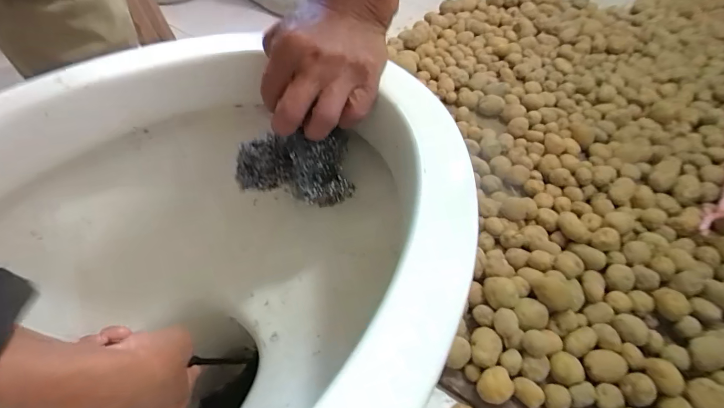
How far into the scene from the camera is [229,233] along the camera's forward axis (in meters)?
0.368

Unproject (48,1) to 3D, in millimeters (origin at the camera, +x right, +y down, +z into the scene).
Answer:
(-308, -198, 391)

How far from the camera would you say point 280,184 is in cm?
31.4

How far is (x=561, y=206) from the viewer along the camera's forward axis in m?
0.704

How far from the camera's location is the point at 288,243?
1.160ft

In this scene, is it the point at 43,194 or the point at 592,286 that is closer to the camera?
the point at 43,194

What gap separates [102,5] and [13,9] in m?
0.077

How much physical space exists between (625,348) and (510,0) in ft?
3.404

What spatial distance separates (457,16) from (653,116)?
0.566 meters

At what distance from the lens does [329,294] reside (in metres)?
0.320

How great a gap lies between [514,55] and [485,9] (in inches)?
9.71

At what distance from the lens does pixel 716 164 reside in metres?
0.800

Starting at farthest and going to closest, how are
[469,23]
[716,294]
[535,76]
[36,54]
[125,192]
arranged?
[469,23] → [535,76] → [716,294] → [36,54] → [125,192]

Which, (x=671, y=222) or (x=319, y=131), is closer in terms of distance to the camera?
(x=319, y=131)

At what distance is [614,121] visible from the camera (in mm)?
888

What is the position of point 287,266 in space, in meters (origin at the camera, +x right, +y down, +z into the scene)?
(-0.065, 0.055, 0.347)

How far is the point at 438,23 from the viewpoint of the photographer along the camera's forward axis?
1.119 m

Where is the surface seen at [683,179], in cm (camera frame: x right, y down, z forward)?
(63.1, -4.9, 78.2)

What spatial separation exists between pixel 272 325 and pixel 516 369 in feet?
1.129

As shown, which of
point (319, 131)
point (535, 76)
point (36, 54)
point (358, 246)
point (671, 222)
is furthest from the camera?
point (535, 76)

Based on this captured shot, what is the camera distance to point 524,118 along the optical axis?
2.750 feet

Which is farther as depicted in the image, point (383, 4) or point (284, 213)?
point (284, 213)

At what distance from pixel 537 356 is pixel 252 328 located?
373 mm
